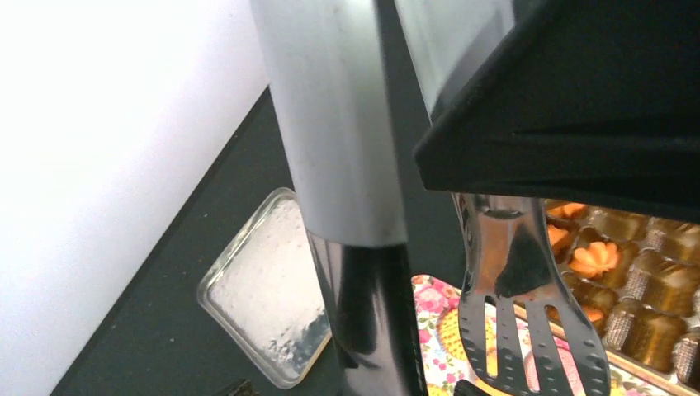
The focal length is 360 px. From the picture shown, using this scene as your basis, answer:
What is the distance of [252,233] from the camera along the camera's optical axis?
479mm

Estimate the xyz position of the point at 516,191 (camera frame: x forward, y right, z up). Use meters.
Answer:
(0.075, 0.034, 0.002)

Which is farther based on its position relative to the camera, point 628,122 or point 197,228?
point 197,228

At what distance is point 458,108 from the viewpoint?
0.069m

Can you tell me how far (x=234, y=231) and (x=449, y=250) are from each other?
11.31 inches

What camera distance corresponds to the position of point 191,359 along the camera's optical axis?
17.30 inches

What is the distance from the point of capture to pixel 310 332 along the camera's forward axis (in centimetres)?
39.7

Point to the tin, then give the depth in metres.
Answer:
(652,322), 0.291 metres

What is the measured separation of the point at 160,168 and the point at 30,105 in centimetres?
16.3

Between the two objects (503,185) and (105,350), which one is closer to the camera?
(503,185)

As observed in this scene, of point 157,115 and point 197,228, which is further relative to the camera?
point 197,228

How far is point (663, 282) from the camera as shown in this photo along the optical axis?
299 millimetres

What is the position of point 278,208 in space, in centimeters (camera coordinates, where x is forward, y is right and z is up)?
(48.0, -9.9, -1.0)

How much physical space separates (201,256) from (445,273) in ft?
1.083

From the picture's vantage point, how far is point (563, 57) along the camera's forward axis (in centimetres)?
5.2

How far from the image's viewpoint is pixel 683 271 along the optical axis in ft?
0.964

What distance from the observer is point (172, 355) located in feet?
1.479

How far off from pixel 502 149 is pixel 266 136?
1.673 ft
